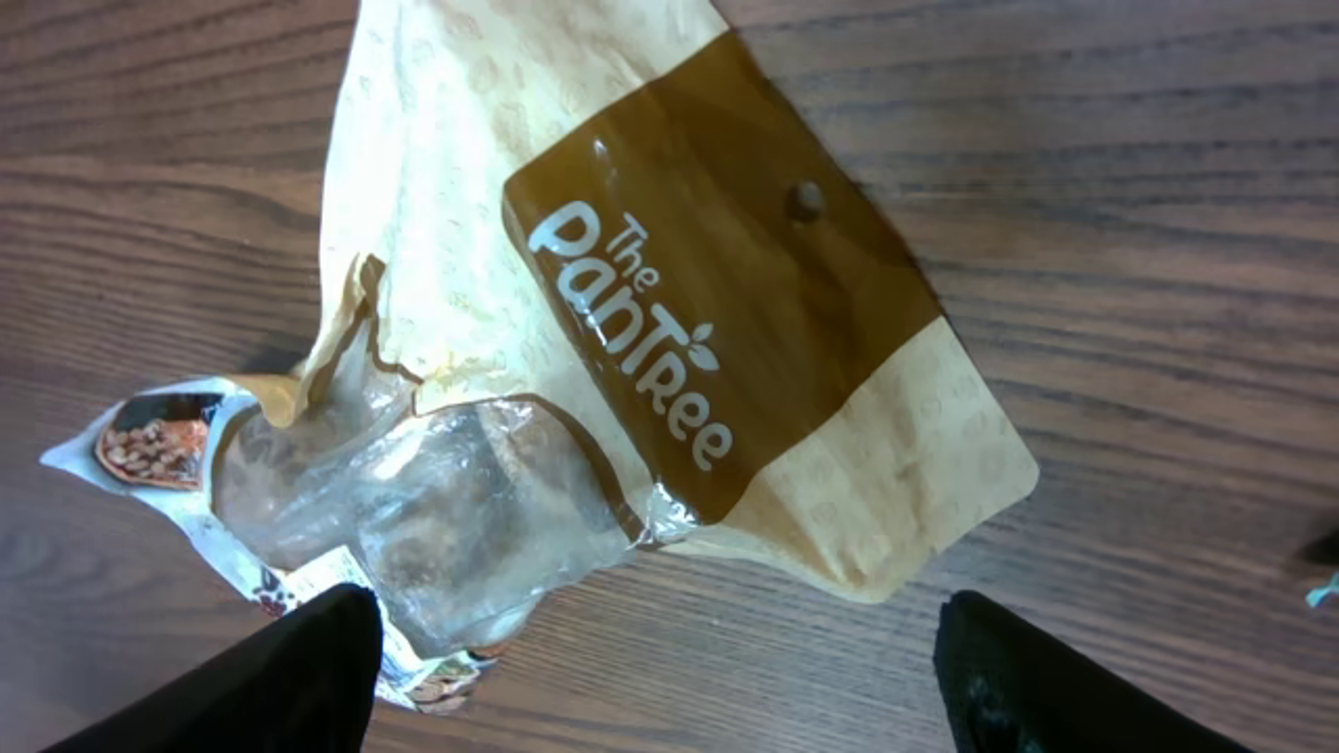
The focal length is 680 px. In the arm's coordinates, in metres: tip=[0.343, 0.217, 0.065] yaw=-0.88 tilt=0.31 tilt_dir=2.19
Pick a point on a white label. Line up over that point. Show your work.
White label: at (331, 563)
Spot straight below the gripper: (730, 471)
Gap right in the image ≈ -0.096 m
Gap up in the image ≈ -0.040 m
Image right, in the arm's axes = (cos(yaw), sin(yaw)) = (cos(-0.88), sin(-0.88)) = (0.637, -0.771)
Image up, in the arm's axes = (-sin(yaw), cos(yaw)) = (0.771, 0.637)
Move = gap right × image right + gap up × image up = -0.096 × (0.637, -0.771) + (-0.040) × (0.771, 0.637) = (-0.092, 0.049) m
Goal = tip + move = (0.343, 0.217) + (-0.092, 0.049) = (0.251, 0.266) m
Distance to move = √((-0.092)² + 0.049²) = 0.104 m
Already lined up (within 0.02 m)? 0.104 ≥ 0.02, so no
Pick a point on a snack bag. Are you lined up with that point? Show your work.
Snack bag: at (681, 341)
Spot straight below the gripper: (730, 471)
Gap right in the image ≈ -0.011 m
Gap up in the image ≈ 0.024 m
Image right, in the arm's axes = (cos(yaw), sin(yaw)) = (cos(-0.88), sin(-0.88)) = (0.637, -0.771)
Image up, in the arm's axes = (-sin(yaw), cos(yaw)) = (0.771, 0.637)
Move = gap right × image right + gap up × image up = -0.011 × (0.637, -0.771) + 0.024 × (0.771, 0.637) = (0.011, 0.024) m
Goal = tip + move = (0.343, 0.217) + (0.011, 0.024) = (0.354, 0.241) m
Distance to move = √(0.011² + 0.024²) = 0.026 m
Lined up (within 0.02 m)? 0.026 ≥ 0.02, so no
